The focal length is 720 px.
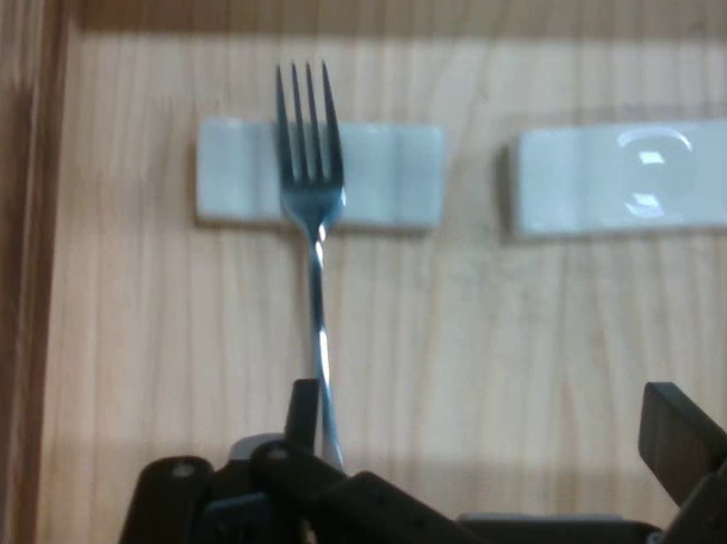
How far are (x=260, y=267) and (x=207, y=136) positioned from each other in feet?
0.202

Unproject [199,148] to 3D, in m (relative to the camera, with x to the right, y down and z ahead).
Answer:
(-0.070, -0.053, 0.310)

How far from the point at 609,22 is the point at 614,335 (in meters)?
0.137

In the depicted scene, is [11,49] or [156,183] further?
[156,183]

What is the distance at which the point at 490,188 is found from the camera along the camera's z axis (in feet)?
1.047

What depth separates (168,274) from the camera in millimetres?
327

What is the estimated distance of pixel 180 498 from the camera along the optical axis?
0.112m

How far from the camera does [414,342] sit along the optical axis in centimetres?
32.0

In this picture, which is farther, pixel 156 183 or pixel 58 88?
pixel 156 183

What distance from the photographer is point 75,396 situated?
1.074ft

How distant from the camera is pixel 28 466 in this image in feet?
0.745

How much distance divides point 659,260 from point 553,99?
84mm

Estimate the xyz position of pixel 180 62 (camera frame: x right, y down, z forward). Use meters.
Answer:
(-0.083, -0.096, 0.330)

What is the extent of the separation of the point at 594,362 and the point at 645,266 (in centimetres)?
4.7

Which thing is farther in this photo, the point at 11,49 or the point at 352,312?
the point at 352,312

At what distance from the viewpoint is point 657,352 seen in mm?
314

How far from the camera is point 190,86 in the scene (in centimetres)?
32.9
